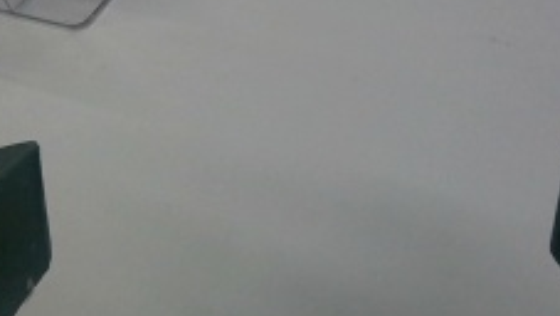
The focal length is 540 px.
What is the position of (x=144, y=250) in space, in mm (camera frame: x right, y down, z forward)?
(-46, 31, 181)

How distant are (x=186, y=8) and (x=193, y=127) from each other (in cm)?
7.1

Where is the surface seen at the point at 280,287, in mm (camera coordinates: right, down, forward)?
(0, 40, 171)

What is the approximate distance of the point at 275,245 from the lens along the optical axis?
17.9cm

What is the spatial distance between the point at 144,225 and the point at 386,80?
0.356 ft

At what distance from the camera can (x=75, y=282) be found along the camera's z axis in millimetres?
177

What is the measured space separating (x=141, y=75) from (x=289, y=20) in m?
0.070

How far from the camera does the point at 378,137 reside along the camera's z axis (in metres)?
0.200

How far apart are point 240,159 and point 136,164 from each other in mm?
40

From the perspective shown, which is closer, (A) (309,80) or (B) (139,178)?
(B) (139,178)

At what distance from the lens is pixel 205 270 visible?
0.577ft

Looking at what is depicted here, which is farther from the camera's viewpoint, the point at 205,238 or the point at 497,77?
the point at 497,77

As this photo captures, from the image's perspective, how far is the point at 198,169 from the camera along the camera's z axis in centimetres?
19.8

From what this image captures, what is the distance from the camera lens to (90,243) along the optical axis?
7.25 inches

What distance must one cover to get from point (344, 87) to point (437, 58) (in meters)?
0.041

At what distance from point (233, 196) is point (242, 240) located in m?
0.018

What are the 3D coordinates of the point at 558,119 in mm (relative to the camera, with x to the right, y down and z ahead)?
(100, -14, 199)

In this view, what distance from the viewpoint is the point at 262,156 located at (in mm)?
199

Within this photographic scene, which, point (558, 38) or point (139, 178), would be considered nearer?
point (139, 178)

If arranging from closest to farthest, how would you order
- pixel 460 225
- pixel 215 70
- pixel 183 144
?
pixel 460 225 < pixel 183 144 < pixel 215 70

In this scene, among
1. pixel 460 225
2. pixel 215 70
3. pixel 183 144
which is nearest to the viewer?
pixel 460 225

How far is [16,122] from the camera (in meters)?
0.217

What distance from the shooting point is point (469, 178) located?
7.40 inches
